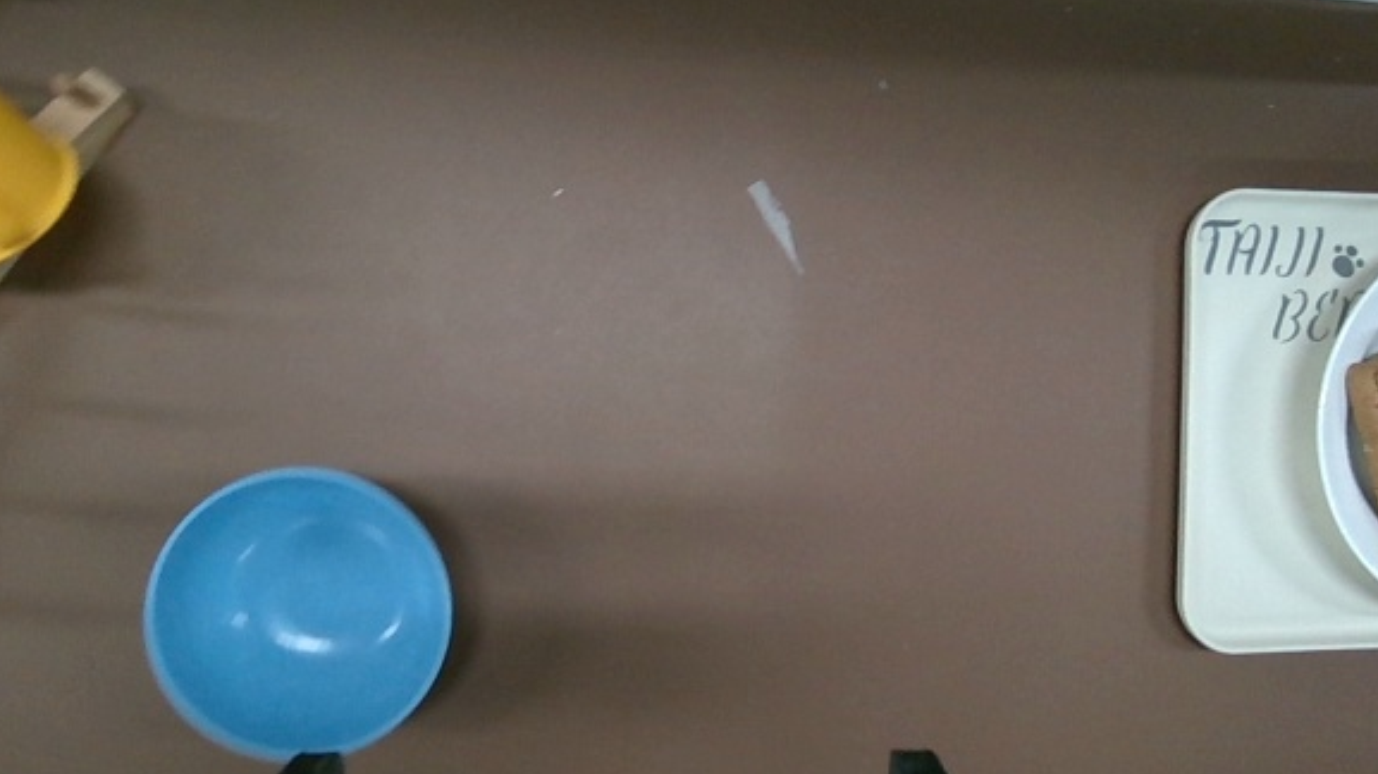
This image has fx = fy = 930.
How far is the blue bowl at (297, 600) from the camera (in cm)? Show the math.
True size ≈ 13.5 cm
Edges: (146, 613), (450, 613)
Size in pixels = 450 − 146 = 304 px
Depth = focal length × true size / size in pixels = 930 × 13.5 / 304 = 41.3 cm
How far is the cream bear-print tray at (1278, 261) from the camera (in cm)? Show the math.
True size ≈ 26.5 cm
Edges: (1306, 192), (1306, 648)
Size in pixels = 648 − 192 = 456 px
Depth = focal length × true size / size in pixels = 930 × 26.5 / 456 = 54.0 cm
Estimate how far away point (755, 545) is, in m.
0.498
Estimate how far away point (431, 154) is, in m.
0.472
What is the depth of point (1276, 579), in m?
0.533
